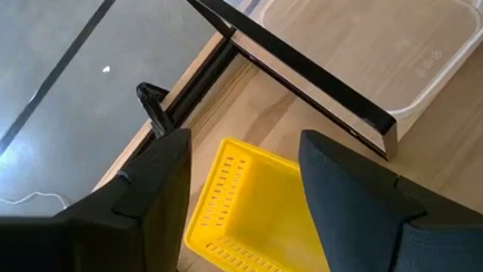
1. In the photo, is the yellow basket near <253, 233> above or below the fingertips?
In the photo, the yellow basket near <253, 233> is below the fingertips.
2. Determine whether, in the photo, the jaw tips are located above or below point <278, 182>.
In the photo, the jaw tips are above point <278, 182>.
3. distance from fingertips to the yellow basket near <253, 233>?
About 31.1 cm from the yellow basket near <253, 233>.
